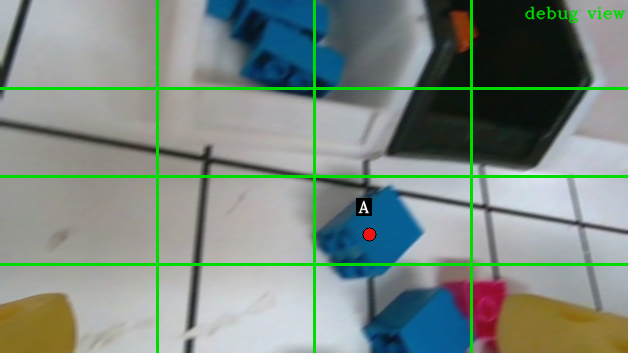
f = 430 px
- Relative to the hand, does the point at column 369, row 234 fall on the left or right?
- right
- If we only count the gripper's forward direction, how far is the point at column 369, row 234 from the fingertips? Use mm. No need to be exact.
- approx. 107 mm
